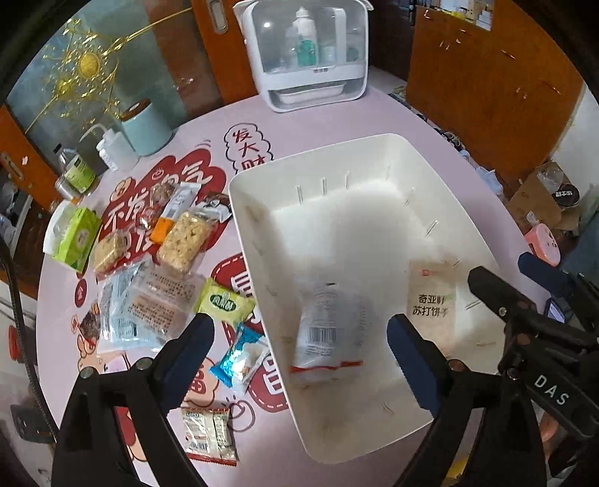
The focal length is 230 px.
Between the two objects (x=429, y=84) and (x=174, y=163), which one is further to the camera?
(x=429, y=84)

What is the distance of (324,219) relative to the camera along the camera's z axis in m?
0.317

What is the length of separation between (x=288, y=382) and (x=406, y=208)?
0.283 m

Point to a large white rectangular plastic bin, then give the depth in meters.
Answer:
[461, 210], 0.210 meters

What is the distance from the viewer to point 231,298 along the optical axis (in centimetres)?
26.9

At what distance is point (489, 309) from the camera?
7.74 inches

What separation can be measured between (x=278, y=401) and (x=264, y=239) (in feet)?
0.681

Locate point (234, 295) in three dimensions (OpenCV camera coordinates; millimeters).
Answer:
(-78, 50, 270)

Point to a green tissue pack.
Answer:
[77,238]

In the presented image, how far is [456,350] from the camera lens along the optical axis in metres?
0.219

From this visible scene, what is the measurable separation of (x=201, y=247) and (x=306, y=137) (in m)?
0.285

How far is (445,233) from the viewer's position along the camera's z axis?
0.827 ft

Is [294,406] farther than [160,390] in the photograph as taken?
Yes

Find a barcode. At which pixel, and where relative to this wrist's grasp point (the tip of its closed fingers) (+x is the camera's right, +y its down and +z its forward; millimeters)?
[326, 330], offset (25, 32, 62)

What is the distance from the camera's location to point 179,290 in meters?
0.258

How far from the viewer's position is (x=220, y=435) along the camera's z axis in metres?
0.195

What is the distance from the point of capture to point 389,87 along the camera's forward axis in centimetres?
184.5

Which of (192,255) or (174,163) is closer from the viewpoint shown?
(192,255)

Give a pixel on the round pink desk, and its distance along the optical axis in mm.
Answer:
(337, 124), 424 mm

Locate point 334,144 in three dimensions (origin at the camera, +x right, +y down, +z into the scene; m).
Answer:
(0.046, -0.137, 0.265)

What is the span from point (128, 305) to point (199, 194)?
0.223 meters
